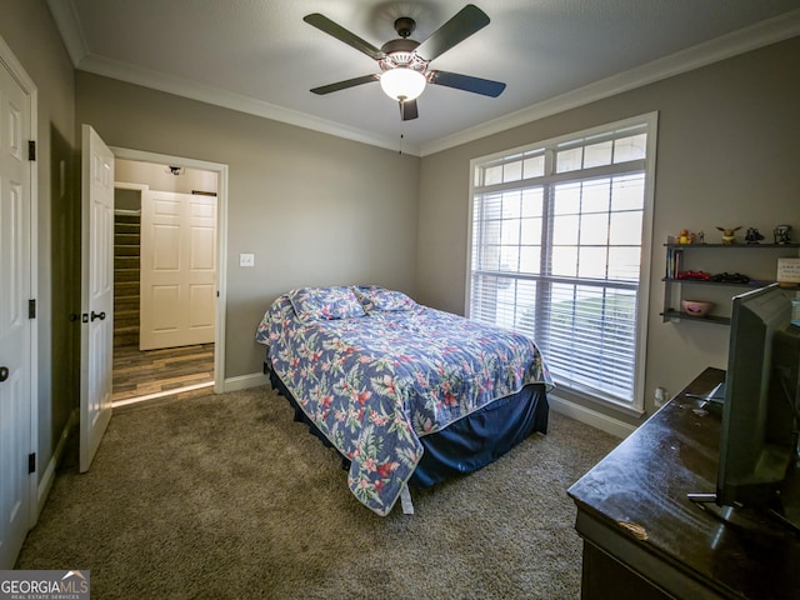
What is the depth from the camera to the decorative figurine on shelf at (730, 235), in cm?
223.2
